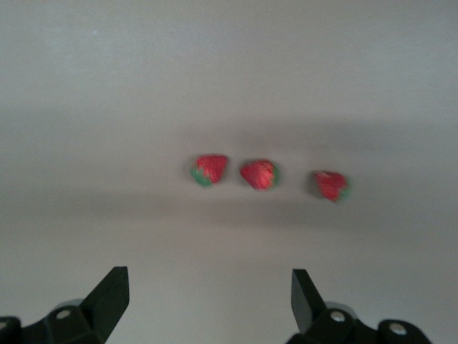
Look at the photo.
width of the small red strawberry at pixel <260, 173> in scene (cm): 3
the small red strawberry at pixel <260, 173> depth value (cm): 28
